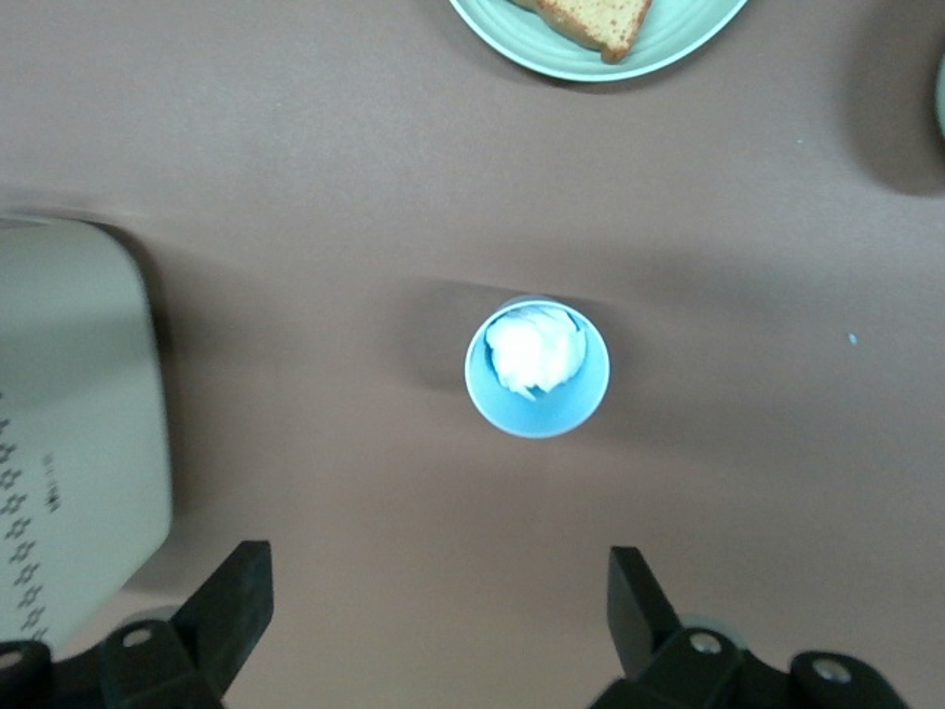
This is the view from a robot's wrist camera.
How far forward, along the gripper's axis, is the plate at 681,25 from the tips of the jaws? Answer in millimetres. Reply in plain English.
Measured along the approach axis, the fingertips are short of the plate at 681,25 by 177 mm.
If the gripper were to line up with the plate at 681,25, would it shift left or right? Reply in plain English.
From the hand's current position, the plate at 681,25 is to the right.
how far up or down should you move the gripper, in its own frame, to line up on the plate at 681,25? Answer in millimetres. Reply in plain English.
In the gripper's frame, the plate at 681,25 sits relative to its pointing line, up or down, at 236 mm up.
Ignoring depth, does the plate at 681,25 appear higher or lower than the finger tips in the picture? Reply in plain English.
In the picture, the plate at 681,25 appears higher than the finger tips.
